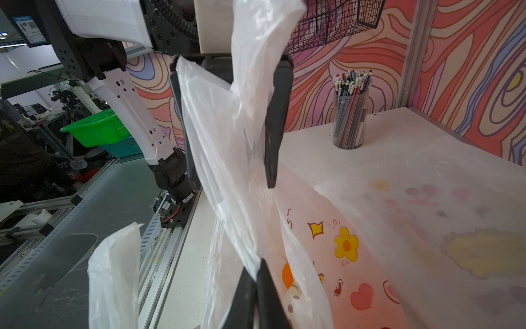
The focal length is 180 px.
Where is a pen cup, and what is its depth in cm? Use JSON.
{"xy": [349, 105], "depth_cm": 47.8}
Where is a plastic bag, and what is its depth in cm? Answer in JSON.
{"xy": [433, 209], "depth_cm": 35.1}
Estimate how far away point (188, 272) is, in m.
0.378
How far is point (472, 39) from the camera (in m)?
0.442
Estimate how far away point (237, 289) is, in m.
0.072
